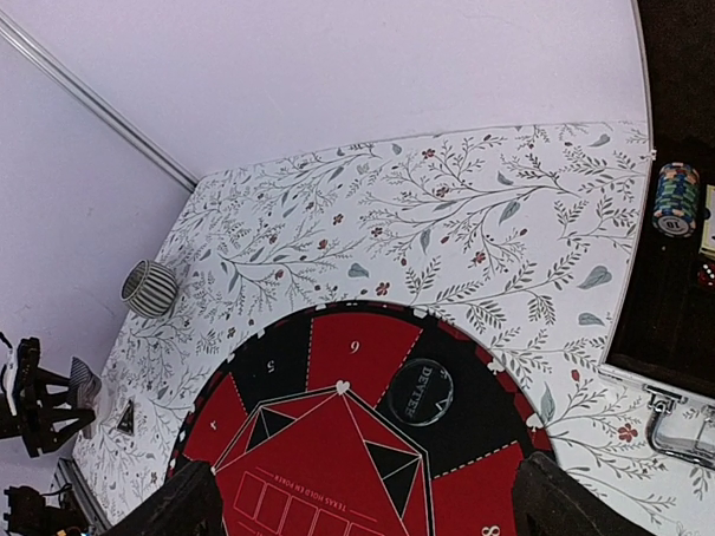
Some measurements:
the open case at pixel x=643, y=338 forward separation from fingertips along the approach axis (inches) ... 5.5
lateral gap from the jaws to the open case at pixel x=643, y=338 (inches) ... right 8.2
